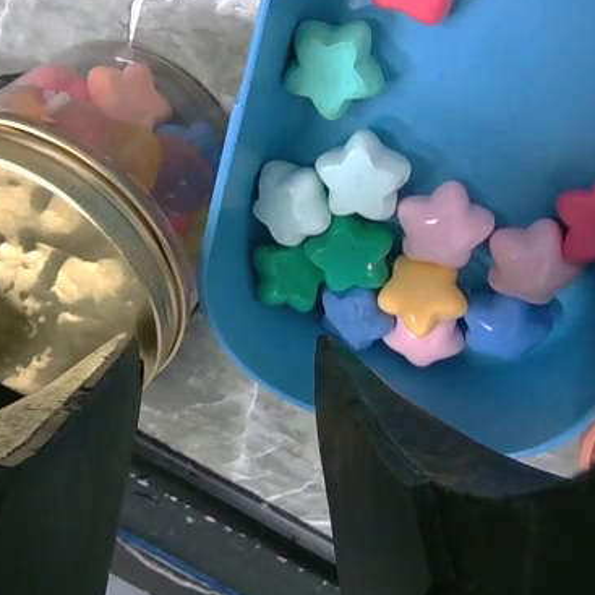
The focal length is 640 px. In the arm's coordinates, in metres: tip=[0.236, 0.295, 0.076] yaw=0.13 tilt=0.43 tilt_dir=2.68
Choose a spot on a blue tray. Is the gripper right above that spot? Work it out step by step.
Blue tray: pixel (514, 98)
Going straight down, the gripper lands at: (283, 253)
Offset right in the picture ≈ 0.051 m
Offset up in the picture ≈ 0.048 m
Picture right, in the arm's axes = (cos(yaw), sin(yaw)) = (cos(0.13), sin(0.13)) = (0.992, 0.130)
Picture up, in the arm's axes = (-sin(yaw), cos(yaw)) = (-0.130, 0.992)
Move = offset right × picture right + offset up × picture up = 0.051 × (0.992, 0.130) + 0.048 × (-0.130, 0.992) = (0.044, 0.054) m
Goal = tip + move = (0.236, 0.295) + (0.044, 0.054) = (0.280, 0.349) m
Distance to move = √(0.044² + 0.054²) = 0.070 m
Lined up (within 0.02 m)? 0.070 ≥ 0.02, so no
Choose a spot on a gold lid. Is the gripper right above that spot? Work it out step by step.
Gold lid: pixel (25, 250)
Going straight down, the gripper lands at: (283, 253)
Offset right in the picture ≈ -0.048 m
Offset up in the picture ≈ 0.019 m
Picture right, in the arm's axes = (cos(yaw), sin(yaw)) = (cos(0.13), sin(0.13)) = (0.992, 0.130)
Picture up, in the arm's axes = (-sin(yaw), cos(yaw)) = (-0.130, 0.992)
Move = offset right × picture right + offset up × picture up = -0.048 × (0.992, 0.130) + 0.019 × (-0.130, 0.992) = (-0.050, 0.013) m
Goal = tip + move = (0.236, 0.295) + (-0.050, 0.013) = (0.186, 0.308) m
Distance to move = √((-0.050)² + 0.013²) = 0.052 m
Lined up (within 0.02 m)? 0.052 ≥ 0.02, so no
